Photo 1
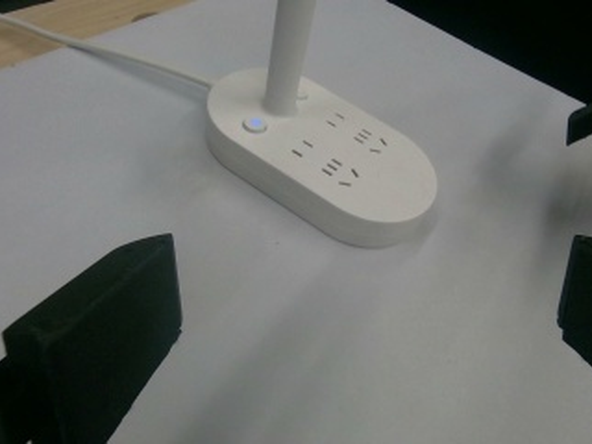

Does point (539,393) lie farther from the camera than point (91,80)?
no
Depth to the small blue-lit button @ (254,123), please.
277 millimeters
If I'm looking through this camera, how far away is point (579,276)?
77 millimeters
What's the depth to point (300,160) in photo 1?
267 millimeters
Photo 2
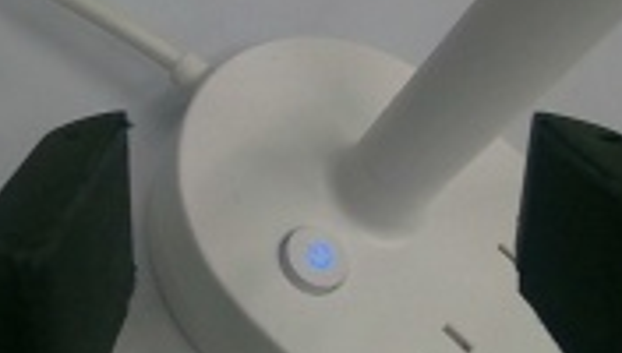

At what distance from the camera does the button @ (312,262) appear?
174 millimeters
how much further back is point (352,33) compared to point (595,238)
181 millimeters
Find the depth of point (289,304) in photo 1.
238 millimeters
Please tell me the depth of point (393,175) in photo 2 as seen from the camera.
173 millimeters
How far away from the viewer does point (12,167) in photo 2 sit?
190 millimeters
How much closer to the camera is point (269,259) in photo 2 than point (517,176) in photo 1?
172 millimeters
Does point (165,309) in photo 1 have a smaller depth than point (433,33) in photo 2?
yes
